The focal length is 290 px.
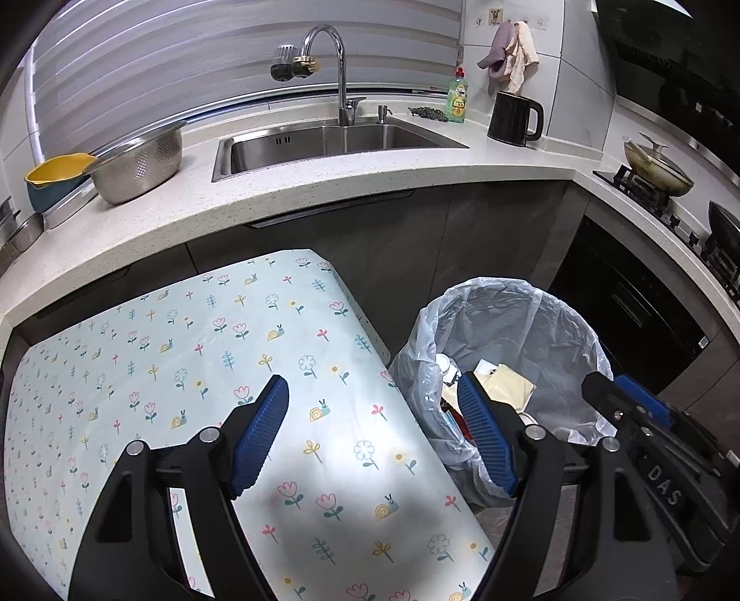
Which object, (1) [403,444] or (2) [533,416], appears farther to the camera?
(2) [533,416]

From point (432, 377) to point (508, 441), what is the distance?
171mm

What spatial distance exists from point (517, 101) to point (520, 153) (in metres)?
0.18

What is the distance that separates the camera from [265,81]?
0.67m

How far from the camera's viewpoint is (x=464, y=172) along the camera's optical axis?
49.6 cm

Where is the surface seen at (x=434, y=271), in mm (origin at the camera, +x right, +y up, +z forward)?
(156, 71, 687)

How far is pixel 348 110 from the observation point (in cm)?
73.0

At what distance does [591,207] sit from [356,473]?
36.46 inches

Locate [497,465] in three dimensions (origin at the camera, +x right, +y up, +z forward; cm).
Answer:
(4.0, -5.2, 7.2)

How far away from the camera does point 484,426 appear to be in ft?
0.29

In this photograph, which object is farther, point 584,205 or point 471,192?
point 584,205

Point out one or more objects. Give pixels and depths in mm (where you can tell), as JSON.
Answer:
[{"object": "black kettle", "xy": [514, 118], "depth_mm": 643}, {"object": "green soap bottle", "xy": [457, 100], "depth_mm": 797}, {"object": "steel sink", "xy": [324, 144], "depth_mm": 794}, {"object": "white kitchen counter", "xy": [324, 185], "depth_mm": 404}, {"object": "flower-patterned table", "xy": [296, 352], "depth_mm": 264}, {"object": "metal colander", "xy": [139, 164]}]

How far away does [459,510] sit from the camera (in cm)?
16.3

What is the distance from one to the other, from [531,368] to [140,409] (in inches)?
20.24

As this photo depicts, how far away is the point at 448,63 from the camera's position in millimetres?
841

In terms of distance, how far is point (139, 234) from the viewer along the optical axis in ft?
1.01

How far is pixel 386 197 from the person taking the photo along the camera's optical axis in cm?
47.0
